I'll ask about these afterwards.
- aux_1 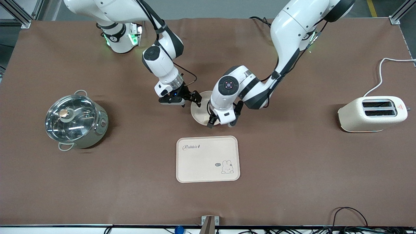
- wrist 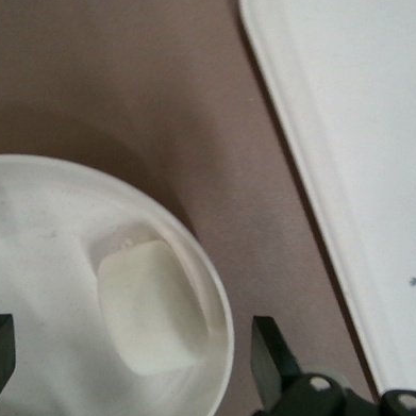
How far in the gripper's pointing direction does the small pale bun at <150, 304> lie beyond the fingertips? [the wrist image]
40 millimetres
